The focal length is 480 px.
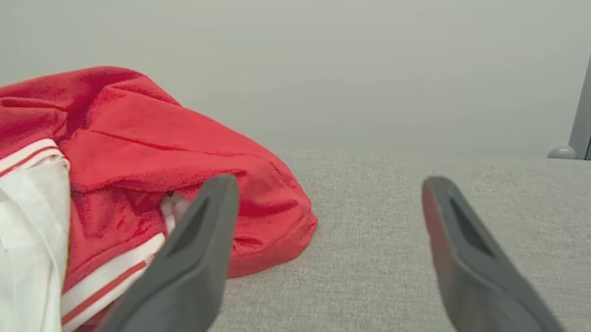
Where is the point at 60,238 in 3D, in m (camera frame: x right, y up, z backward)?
(-0.104, -0.032, -0.225)

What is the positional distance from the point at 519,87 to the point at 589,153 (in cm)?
16.2

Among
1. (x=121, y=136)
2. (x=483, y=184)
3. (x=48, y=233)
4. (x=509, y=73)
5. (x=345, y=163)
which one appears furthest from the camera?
(x=509, y=73)

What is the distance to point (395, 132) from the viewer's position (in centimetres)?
73.1

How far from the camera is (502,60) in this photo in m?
0.641

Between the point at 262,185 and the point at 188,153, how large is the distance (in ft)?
0.158

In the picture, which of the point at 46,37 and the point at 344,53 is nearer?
the point at 344,53

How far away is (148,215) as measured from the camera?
28.9 cm

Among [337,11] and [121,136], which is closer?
[121,136]

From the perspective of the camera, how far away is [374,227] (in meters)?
0.327

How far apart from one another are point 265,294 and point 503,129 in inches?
21.33

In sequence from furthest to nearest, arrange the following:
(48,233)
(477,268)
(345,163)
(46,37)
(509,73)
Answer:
(46,37), (509,73), (345,163), (48,233), (477,268)

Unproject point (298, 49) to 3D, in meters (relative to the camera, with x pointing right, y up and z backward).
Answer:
(0.005, 0.169, -0.700)

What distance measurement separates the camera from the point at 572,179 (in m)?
0.375

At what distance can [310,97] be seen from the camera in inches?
28.89

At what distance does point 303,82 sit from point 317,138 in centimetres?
9.3

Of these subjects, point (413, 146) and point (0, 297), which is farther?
point (413, 146)

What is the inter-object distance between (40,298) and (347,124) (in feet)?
1.890

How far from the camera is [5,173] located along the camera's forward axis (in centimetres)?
25.5

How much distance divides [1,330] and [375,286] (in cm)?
18.4

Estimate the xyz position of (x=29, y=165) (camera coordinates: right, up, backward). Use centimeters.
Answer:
(-13.4, 0.0, -25.7)

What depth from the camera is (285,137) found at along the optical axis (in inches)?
30.35

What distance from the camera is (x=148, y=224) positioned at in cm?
28.6
